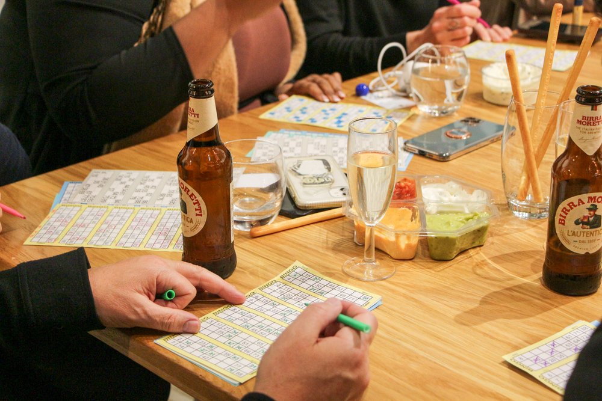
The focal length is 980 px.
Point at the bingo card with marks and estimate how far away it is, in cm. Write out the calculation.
Location: (257, 322)
Edges: (185, 358), (341, 282)
Size in pixels = sqrt((341 - 185)^2 + (358 - 282)^2) = 174 px
Actual size ≈ 18.2 cm
Distance from the camera = focal length * actual size / size in pixels = 980 * 18.2 / 174 = 102.5 cm
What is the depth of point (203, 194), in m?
1.070
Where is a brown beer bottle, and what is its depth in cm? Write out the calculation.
Location: (206, 186)
Edges: (197, 79), (214, 272)
Size in pixels = sqrt((214 - 197)^2 + (272 - 79)^2) = 194 px
Actual size ≈ 21.3 cm
Distance from the camera = focal length * actual size / size in pixels = 980 * 21.3 / 194 = 107.6 cm
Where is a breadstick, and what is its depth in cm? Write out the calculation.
Location: (524, 124)
Edges: (508, 50), (538, 201)
Size in pixels = sqrt((538 - 508)^2 + (201 - 50)^2) = 154 px
Actual size ≈ 18.7 cm
Distance from the camera = focal length * actual size / size in pixels = 980 * 18.7 / 154 = 119.0 cm
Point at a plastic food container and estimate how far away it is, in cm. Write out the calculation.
Location: (430, 217)
Edges: (354, 227), (496, 209)
Size in pixels = sqrt((496 - 354)^2 + (227 - 209)^2) = 143 px
Actual size ≈ 17.0 cm
Distance from the camera = focal length * actual size / size in pixels = 980 * 17.0 / 143 = 116.5 cm
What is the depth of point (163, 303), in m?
1.043
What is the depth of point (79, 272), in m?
1.045
